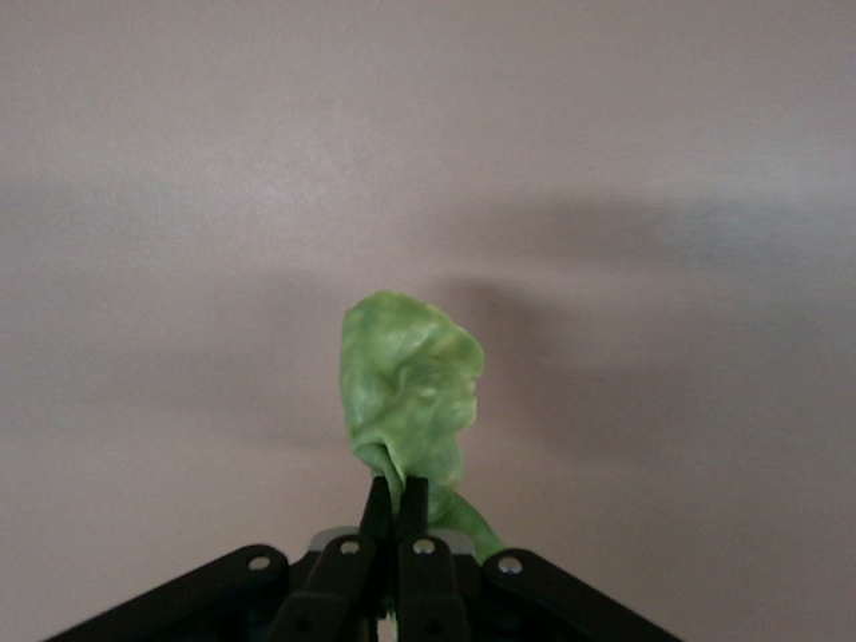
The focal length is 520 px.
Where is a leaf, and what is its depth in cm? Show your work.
Pixel: (404, 388)
Edge pixels: (349, 433), (473, 421)
Apparent size = sqrt((473 - 349)**2 + (433 - 421)**2) = 125 px
Actual size ~ 3.9 cm
Depth = focal length * actual size / apparent size = 520 * 3.9 / 125 = 16.2 cm
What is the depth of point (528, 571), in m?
0.11
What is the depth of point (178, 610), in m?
0.10
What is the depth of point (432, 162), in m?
0.27
